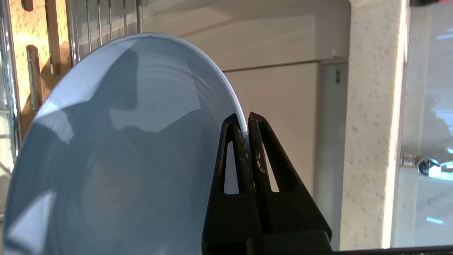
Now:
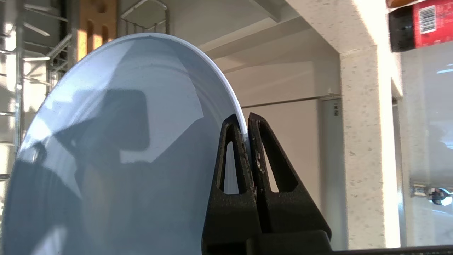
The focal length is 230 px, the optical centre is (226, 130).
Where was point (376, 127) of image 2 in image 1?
[388, 99]
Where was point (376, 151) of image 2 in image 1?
[384, 127]
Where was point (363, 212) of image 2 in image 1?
[361, 194]
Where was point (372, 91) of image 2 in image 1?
[388, 54]
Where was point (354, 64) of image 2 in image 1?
[369, 19]
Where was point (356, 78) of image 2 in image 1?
[370, 37]
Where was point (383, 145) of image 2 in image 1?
[393, 120]
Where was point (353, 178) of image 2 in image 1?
[353, 157]
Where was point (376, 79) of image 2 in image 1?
[394, 39]
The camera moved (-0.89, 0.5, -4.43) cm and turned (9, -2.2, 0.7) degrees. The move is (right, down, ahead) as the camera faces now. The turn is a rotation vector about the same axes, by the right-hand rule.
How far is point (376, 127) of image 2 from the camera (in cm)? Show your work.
Match in image 1: (388, 99)
Lens distortion: small
With the camera's turn undone = (388, 99) rotated by (-9, 2.2, -0.7) degrees = (400, 133)
Shift in x = 400 - 376 = 24 px
Pixels from centre = 400 - 226 = 174 px
Depth = (focal length × move right - pixels from centre × move ahead) / shift = (230 × (-0.89) - 174 × (-4.43)) / 24 = (-204.7 - (-770.82)) / 24 = 566.12 / 24 = 23.6 cm
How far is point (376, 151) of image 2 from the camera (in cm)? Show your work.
Match in image 1: (384, 127)
Lens distortion: small
With the camera's turn undone = (384, 127) rotated by (-9, 2.2, -0.7) degrees = (399, 162)
Shift in x = 399 - 376 = 23 px
Pixels from centre = 399 - 226 = 173 px
Depth = (focal length × move right - pixels from centre × move ahead) / shift = (230 × (-0.89) - 173 × (-4.43)) / 23 = (-204.7 - (-766.39)) / 23 = 561.69 / 23 = 24.4 cm
